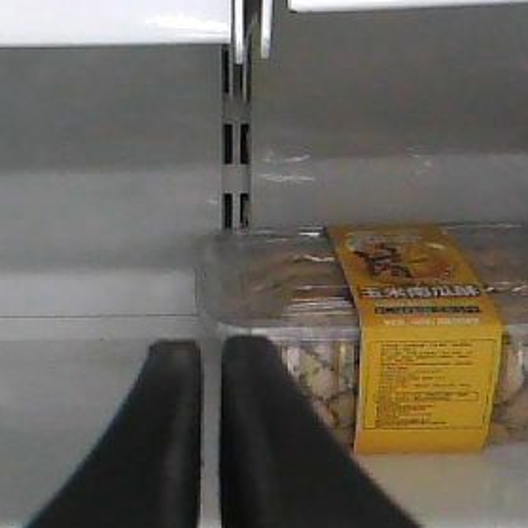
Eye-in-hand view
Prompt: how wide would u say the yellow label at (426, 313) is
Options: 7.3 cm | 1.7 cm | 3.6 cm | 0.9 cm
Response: 7.3 cm

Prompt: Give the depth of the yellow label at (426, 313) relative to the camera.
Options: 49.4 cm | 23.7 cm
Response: 49.4 cm

